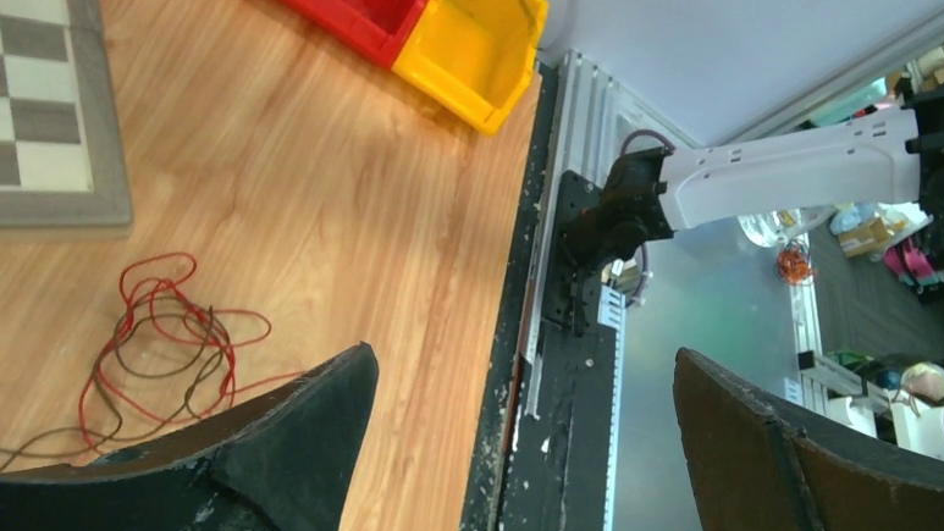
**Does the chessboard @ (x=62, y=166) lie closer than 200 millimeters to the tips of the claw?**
Nope

